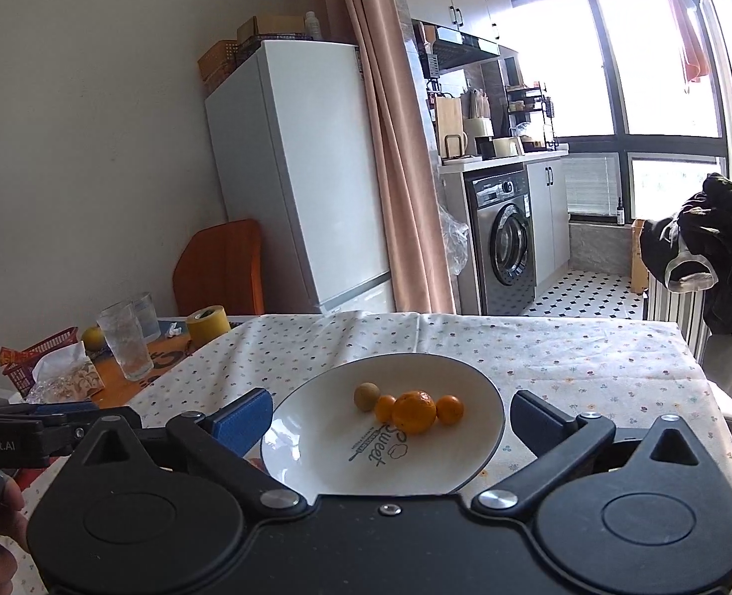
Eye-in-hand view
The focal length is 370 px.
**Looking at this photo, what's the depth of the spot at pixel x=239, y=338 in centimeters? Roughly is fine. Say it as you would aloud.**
Sixty-one centimetres

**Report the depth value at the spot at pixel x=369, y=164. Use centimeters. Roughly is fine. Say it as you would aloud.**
One hundred twenty-four centimetres

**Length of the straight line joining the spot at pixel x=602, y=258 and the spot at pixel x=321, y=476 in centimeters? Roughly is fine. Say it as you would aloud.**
Two hundred seventy-one centimetres

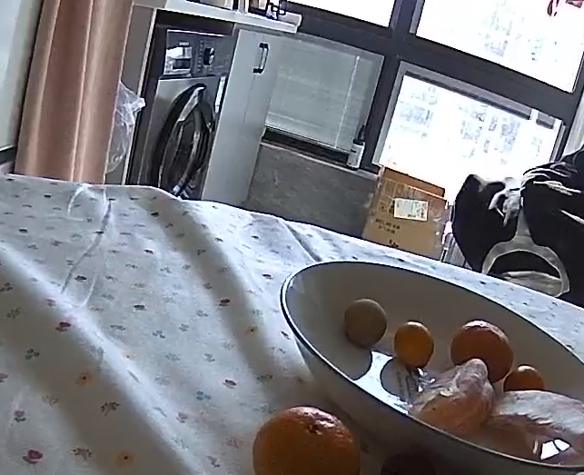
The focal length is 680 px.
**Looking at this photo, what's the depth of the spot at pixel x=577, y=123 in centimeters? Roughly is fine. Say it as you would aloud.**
Two hundred sixty-eight centimetres

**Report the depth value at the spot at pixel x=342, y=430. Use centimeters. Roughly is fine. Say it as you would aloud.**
Twenty-six centimetres

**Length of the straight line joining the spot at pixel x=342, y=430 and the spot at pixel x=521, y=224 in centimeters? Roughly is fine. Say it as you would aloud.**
One hundred eighteen centimetres

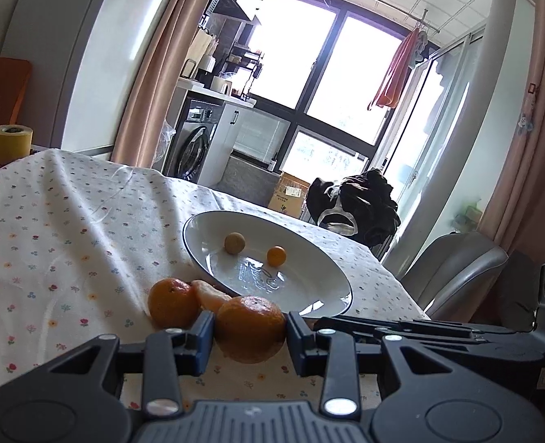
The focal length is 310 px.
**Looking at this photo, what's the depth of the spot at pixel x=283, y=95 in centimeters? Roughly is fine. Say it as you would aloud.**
Two hundred eighty-two centimetres

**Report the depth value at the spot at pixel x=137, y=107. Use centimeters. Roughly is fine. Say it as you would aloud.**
One hundred eleven centimetres

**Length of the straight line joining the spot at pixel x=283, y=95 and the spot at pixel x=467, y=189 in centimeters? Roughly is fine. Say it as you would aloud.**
Two hundred seven centimetres

